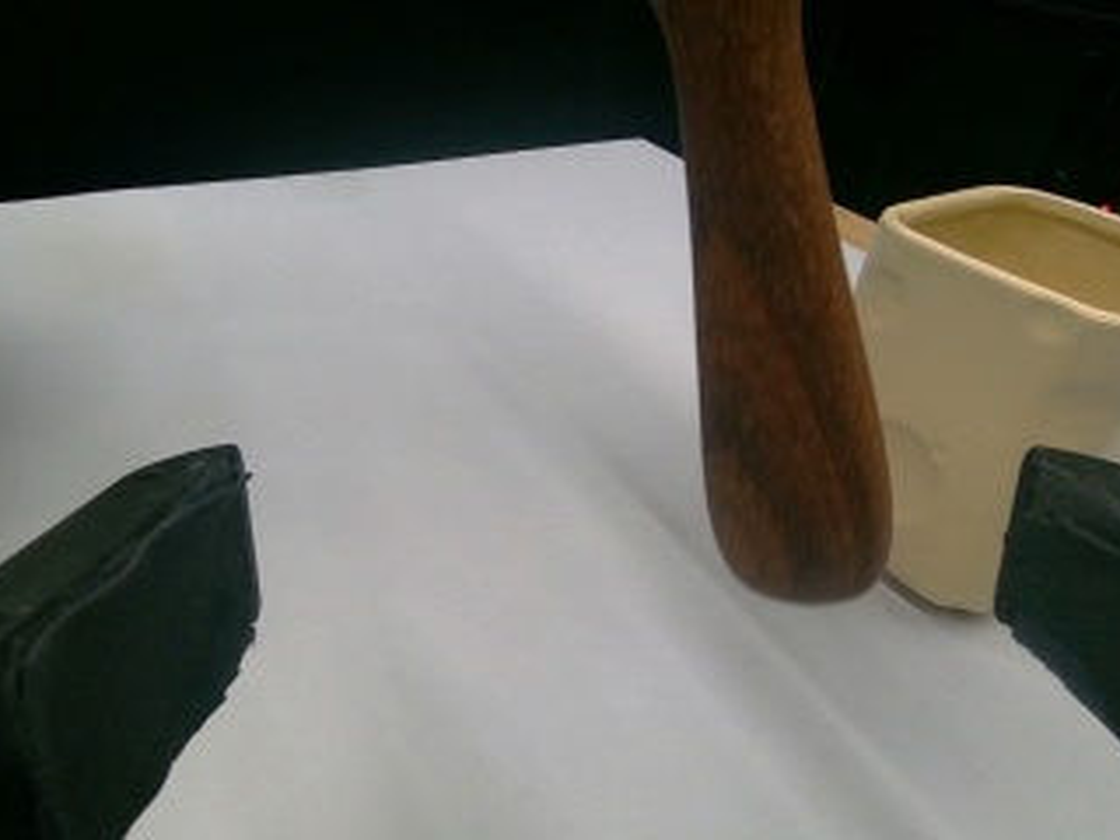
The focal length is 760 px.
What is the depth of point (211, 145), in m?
0.747
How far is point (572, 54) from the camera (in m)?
0.928
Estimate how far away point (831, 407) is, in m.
0.120
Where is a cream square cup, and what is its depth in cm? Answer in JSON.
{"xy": [1027, 369], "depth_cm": 18.8}
